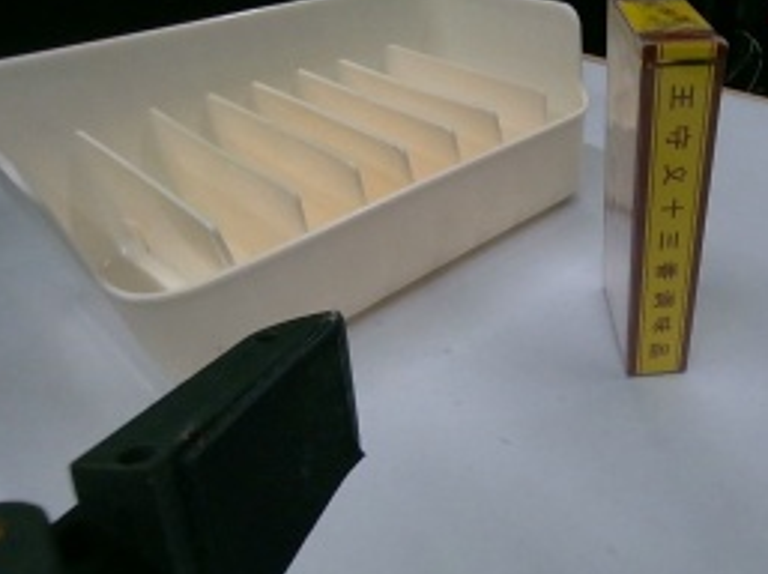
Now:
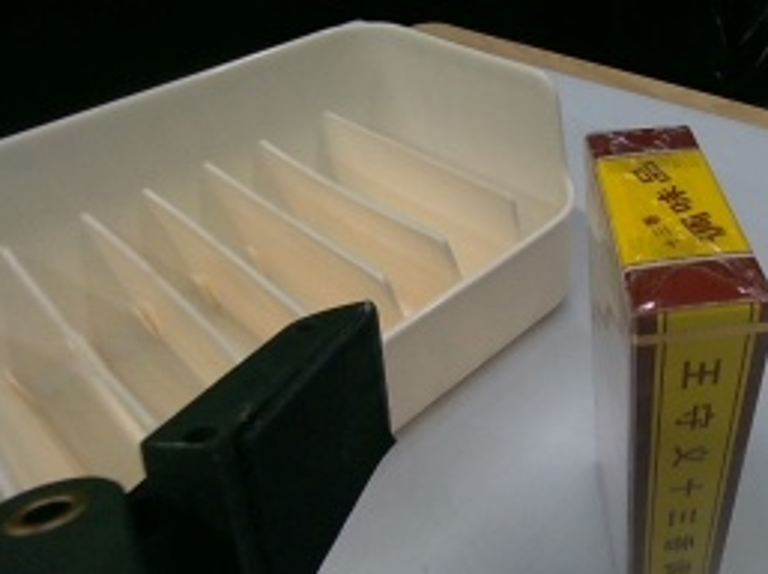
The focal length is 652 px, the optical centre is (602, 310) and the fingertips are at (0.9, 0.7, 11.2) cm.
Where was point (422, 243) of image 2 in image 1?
[469, 121]
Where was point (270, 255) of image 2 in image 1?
[326, 138]
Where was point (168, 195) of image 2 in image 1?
[235, 98]
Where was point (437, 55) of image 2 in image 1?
[483, 0]
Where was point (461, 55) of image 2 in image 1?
out of view
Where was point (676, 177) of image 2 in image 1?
[669, 6]
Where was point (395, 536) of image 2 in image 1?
[446, 326]
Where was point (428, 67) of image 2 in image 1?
[477, 11]
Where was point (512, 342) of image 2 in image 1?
[533, 219]
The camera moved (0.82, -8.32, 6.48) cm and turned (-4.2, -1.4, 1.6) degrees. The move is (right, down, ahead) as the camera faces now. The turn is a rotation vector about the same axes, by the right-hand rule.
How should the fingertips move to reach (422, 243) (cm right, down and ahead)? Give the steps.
Match in image 1: (469, 121)
Lens distortion: small
With the camera's turn undone = (469, 121) rotated by (4.2, 1.4, -1.6) degrees = (477, 73)
Parallax in y = 73 - 243 = -170 px
Pixels from centre = 73 - 310 = -237 px
Depth = (focal length * move down - pixels from centre * move ahead) / parallax = (652 * (-8.32) - (-237) * 6.48) / (-170) = (-5424.64 - (-1535.76)) / (-170) = -3888.88 / (-170) = 22.9 cm
Right of the camera = (x - centre x) * depth / focal length = (422 - 602) * 22.9 / 652 = -6.3 cm
Down from the camera = (y - centre y) * depth / focal length = (243 - 310) * 22.9 / 652 = -2.4 cm
Offset = (right, down, depth) - fingertips = (-6.3, -2.4, 22.9) - (0.9, 0.7, 11.2) = (-7.2, -3.1, 11.7) cm
Is that point where the fingertips would close? no
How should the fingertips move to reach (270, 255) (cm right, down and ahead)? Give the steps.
Match in image 1: (326, 138)
Lens distortion: small
With the camera's turn undone = (326, 138) rotated by (4.2, 1.4, -1.6) degrees = (333, 96)
Parallax in y = 96 - 255 = -159 px
Pixels from centre = 96 - 310 = -214 px
Depth = (focal length * move down - pixels from centre * move ahead) / parallax = (652 * (-8.32) - (-214) * 6.48) / (-159) = (-5424.64 - (-1386.72)) / (-159) = -4037.92 / (-159) = 25.4 cm
Right of the camera = (x - centre x) * depth / focal length = (270 - 602) * 25.4 / 652 = -12.9 cm
Down from the camera = (y - centre y) * depth / focal length = (255 - 310) * 25.4 / 652 = -2.1 cm
Offset = (right, down, depth) - fingertips = (-12.9, -2.1, 25.4) - (0.9, 0.7, 11.2) = (-13.8, -2.8, 14.2) cm
Is that point where the fingertips would close? no
